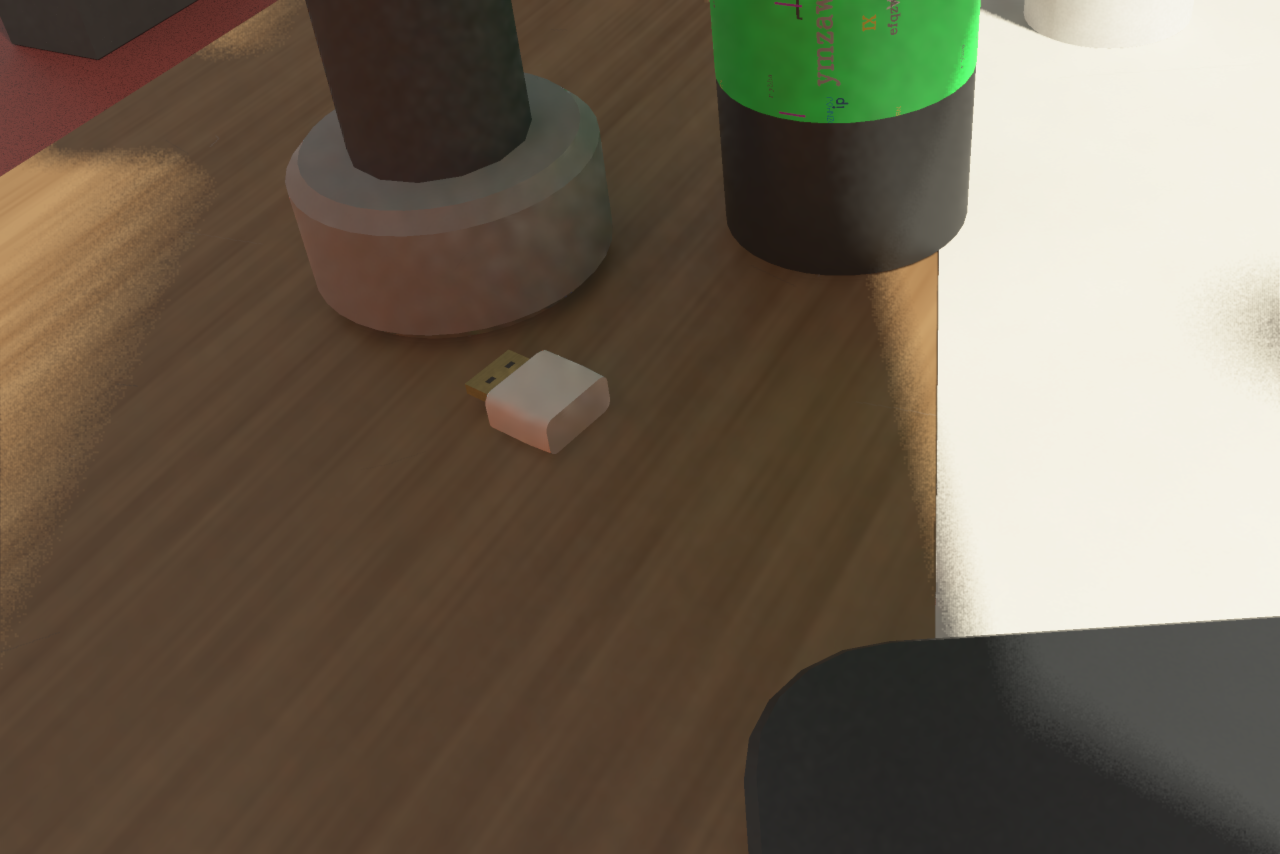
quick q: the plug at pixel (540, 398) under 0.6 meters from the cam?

yes

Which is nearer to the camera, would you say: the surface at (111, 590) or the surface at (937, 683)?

The surface at (937, 683) is closest.

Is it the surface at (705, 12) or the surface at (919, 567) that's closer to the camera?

It looks like the surface at (919, 567) is nearer.

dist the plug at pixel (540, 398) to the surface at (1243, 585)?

About 0.138 meters apart.

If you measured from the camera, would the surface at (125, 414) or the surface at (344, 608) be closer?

Should be the surface at (344, 608).

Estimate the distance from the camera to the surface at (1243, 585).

The camera is 0.236 meters from the surface at (1243, 585).

